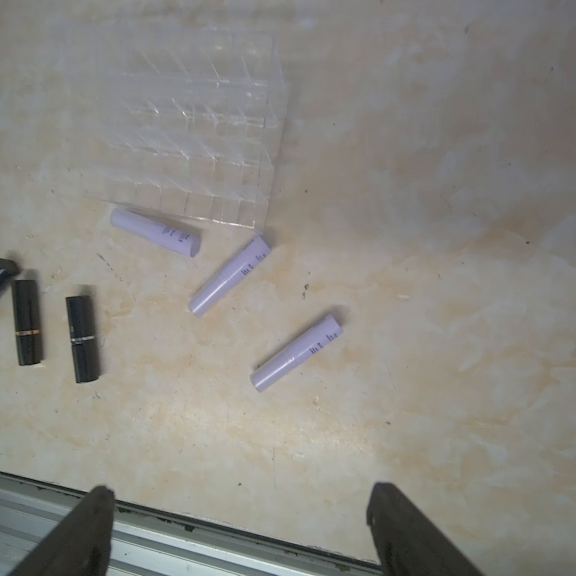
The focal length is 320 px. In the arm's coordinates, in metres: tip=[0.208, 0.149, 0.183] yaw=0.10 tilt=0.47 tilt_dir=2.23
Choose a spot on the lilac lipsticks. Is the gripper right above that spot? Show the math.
Lilac lipsticks: at (296, 352)
Where the gripper would land: (297, 361)
Gap right in the image ≈ 0.000 m
Gap up in the image ≈ 0.006 m
Image right, in the arm's axes = (cos(yaw), sin(yaw)) = (cos(0.10), sin(0.10)) = (0.995, 0.100)
Image up, in the arm's axes = (-sin(yaw), cos(yaw)) = (-0.100, 0.995)
Move = gap right × image right + gap up × image up = 0.000 × (0.995, 0.100) + 0.006 × (-0.100, 0.995) = (-0.001, 0.006) m
Goal = tip + move = (0.208, 0.149) + (-0.001, 0.006) = (0.207, 0.155) m
Length of the move = √((-0.001)² + 0.006²) = 0.006 m
Lined up (within 0.02 m)? 0.006 < 0.02, so yes
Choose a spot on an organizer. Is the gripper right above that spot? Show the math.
Organizer: at (194, 125)
Where the gripper would land: (297, 361)
Gap right in the image ≈ -0.088 m
Gap up in the image ≈ 0.179 m
Image right, in the arm's axes = (cos(yaw), sin(yaw)) = (cos(0.10), sin(0.10)) = (0.995, 0.100)
Image up, in the arm's axes = (-sin(yaw), cos(yaw)) = (-0.100, 0.995)
Move = gap right × image right + gap up × image up = -0.088 × (0.995, 0.100) + 0.179 × (-0.100, 0.995) = (-0.105, 0.169) m
Goal = tip + move = (0.208, 0.149) + (-0.105, 0.169) = (0.103, 0.318) m
Length of the move = √((-0.105)² + 0.169²) = 0.199 m
Lined up (within 0.02 m)? 0.199 ≥ 0.02, so no
